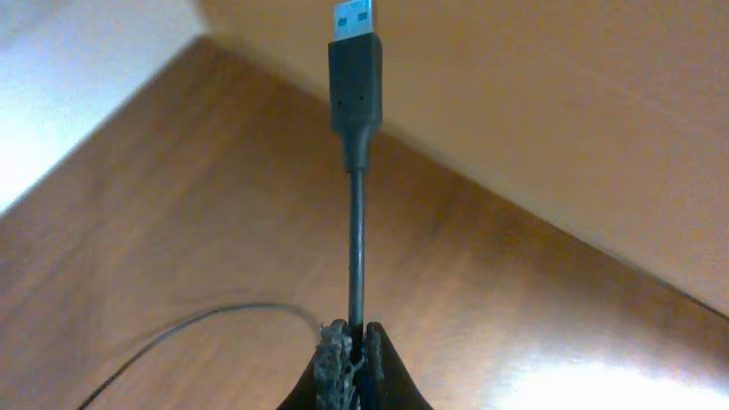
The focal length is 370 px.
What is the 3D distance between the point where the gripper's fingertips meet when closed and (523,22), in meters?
0.243

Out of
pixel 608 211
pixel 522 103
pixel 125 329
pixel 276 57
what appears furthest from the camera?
pixel 276 57

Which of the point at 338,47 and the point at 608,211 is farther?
the point at 608,211

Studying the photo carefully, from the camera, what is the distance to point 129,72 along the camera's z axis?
439mm

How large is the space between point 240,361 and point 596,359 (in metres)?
0.346

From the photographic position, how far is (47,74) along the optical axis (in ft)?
1.195

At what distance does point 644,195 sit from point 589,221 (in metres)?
0.080

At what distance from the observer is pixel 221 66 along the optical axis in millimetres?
498

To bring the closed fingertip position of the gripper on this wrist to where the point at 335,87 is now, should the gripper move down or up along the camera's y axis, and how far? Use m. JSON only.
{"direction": "up", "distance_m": 0.070}

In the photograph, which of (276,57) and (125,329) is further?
(276,57)

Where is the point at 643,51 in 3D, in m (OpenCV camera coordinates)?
(0.166, -0.090, 0.216)

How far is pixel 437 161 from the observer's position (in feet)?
1.453

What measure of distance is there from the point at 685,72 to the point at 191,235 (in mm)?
434

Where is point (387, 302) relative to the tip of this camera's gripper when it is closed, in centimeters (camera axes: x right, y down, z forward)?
(2.7, 6.6, 28.3)

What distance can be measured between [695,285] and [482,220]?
20.2cm

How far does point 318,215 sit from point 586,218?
0.278 m

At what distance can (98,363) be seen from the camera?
1.153 ft

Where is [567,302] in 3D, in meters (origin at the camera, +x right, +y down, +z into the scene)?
(0.214, 0.102, 0.380)

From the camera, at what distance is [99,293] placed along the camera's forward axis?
37.7 centimetres

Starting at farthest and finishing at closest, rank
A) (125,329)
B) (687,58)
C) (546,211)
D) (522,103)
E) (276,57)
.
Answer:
(276,57)
(546,211)
(125,329)
(522,103)
(687,58)

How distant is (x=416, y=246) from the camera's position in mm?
402

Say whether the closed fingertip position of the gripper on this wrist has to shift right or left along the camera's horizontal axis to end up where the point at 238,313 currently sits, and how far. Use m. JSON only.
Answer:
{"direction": "left", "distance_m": 0.123}

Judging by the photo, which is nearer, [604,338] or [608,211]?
[608,211]

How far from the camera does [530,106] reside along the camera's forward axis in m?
0.299

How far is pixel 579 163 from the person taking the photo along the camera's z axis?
12.49 inches

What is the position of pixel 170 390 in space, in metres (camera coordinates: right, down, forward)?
(-0.179, 0.174, 0.343)

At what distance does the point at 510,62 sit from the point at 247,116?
0.319 m
